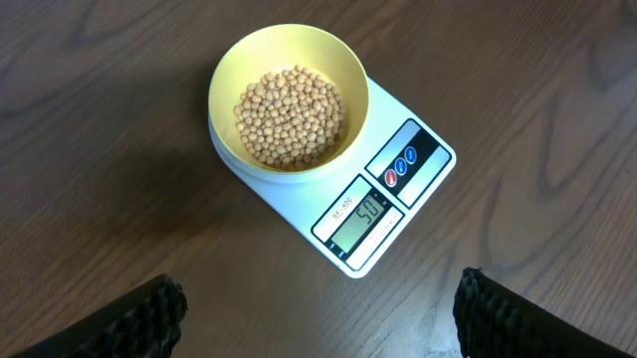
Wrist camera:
<question>Need to know: does aligning with the pale-yellow bowl at pixel 289,94 require a leftward move of the jaws?</question>
<answer>Yep.</answer>
<question>Need to know: does aligning with the white scale at pixel 399,199 require a leftward move of the jaws?</question>
<answer>Nope.</answer>
<question>Robot self-check: advance 8 cm in gripper direction; still short of the white scale at pixel 399,199?</question>
<answer>Yep.</answer>
<question>Hand frame: the pale-yellow bowl at pixel 289,94's up/down offset from the tool axis?</question>
<answer>1.5 cm up.</answer>
<question>How far should I advance the hand so its fingertips are level with the pale-yellow bowl at pixel 289,94?</question>
<answer>About 21.2 cm.</answer>
